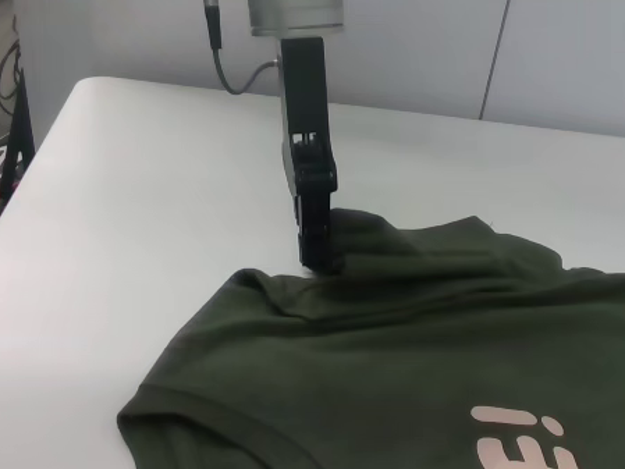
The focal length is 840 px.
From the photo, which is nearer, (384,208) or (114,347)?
(114,347)

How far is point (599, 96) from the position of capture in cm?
81.3

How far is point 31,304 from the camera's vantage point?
495mm

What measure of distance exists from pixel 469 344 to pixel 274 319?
0.118 metres

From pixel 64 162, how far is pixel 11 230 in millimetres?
102

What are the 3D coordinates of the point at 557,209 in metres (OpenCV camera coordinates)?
(0.200, -0.021, 0.681)

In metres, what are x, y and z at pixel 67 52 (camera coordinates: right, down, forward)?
(-0.417, -0.312, 1.479)

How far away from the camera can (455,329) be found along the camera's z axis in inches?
20.15

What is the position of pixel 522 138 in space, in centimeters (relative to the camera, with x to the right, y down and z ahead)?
(20.2, -9.3, 80.3)

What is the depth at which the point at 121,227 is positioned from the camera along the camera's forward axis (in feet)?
1.896

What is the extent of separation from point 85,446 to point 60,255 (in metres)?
0.165

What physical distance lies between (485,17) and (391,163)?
0.571 ft

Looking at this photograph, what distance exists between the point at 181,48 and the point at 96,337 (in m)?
0.397

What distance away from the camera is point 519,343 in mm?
509

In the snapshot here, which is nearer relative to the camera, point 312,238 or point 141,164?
point 312,238

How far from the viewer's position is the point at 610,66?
2.603 feet

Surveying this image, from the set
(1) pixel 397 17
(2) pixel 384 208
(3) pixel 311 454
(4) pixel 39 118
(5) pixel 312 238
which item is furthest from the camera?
(4) pixel 39 118

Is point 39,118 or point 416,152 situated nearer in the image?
point 416,152

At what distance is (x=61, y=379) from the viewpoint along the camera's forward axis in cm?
44.5

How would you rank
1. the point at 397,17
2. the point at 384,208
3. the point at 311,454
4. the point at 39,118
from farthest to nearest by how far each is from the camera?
the point at 39,118
the point at 397,17
the point at 384,208
the point at 311,454

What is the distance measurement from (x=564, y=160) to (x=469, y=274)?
0.892 ft

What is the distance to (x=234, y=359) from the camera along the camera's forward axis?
46.6 centimetres

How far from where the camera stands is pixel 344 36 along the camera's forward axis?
786mm
